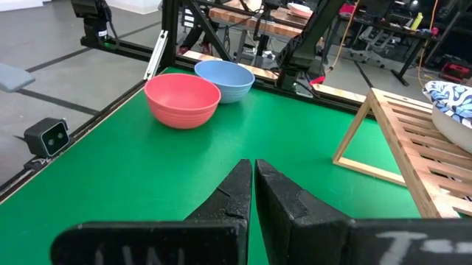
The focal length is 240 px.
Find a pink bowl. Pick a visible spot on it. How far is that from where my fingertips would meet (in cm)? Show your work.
Where the fingertips would meet: pixel (258, 175), depth: about 10.9 cm
Pink bowl: pixel (184, 96), depth: about 55.9 cm
Forward = object depth - fingertip depth = 55.9 - 10.9 = 45.0 cm
Right of the fingertips: about -12.6 cm
Down from the fingertips: about -10.6 cm
Straight-line distance = sqrt(forward^2 + right^2 + down^2) = sqrt(45.0^2 + (-12.6)^2 + (-10.6)^2) = 47.9 cm
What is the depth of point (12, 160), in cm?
60.7
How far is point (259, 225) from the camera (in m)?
0.345
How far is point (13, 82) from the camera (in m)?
0.660
